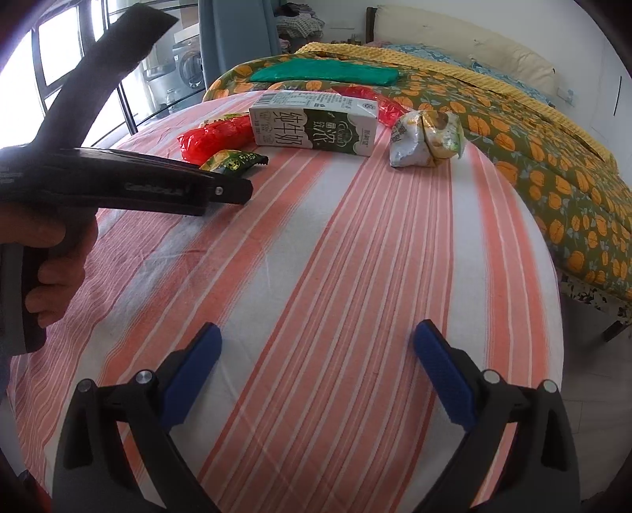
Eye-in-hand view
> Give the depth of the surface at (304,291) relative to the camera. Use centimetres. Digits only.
13
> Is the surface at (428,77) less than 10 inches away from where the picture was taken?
no
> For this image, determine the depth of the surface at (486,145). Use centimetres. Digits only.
31
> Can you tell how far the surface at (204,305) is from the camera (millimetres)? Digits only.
123
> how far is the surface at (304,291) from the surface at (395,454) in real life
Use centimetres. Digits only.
9
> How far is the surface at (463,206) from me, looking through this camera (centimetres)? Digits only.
17
